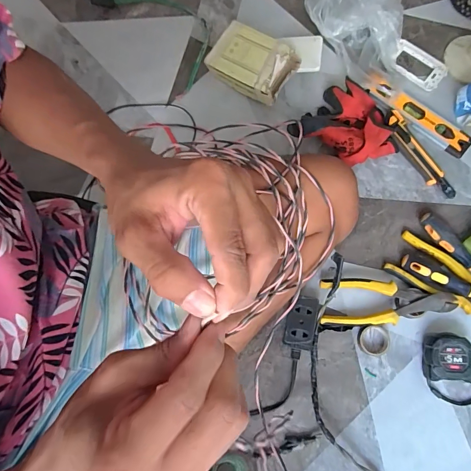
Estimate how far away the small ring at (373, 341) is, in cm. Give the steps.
Edge pixels: (357, 341), (390, 341)
Real size across the view ≈ 4.9 cm
Size in the image = 390 − 357 = 33 px
Focal length ≈ 350 px
Depth = focal length × real size ÷ size in the image = 350 × 4.9 ÷ 33 = 52.0 cm
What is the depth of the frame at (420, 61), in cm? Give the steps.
Edge pixels: (397, 46), (445, 77)
Real size across the view ≈ 10.6 cm
Size in the image = √((445 − 397)² + (77 − 46)²) = 57 px
Depth = focal length × real size ÷ size in the image = 350 × 10.6 ÷ 57 = 65.1 cm
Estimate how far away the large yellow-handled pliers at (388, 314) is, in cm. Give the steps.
Edge pixels: (320, 323), (457, 305)
Real size across the view ≈ 20.8 cm
Size in the image = √((457 − 320)² + (323 − 305)²) = 138 px
Depth = focal length × real size ÷ size in the image = 350 × 20.8 ÷ 138 = 52.8 cm
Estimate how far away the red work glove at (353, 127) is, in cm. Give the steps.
Edge pixels: (324, 91), (394, 153)
Real size across the view ≈ 15.7 cm
Size in the image = √((394 − 324)² + (153 − 91)²) = 94 px
Depth = focal length × real size ÷ size in the image = 350 × 15.7 ÷ 94 = 58.5 cm
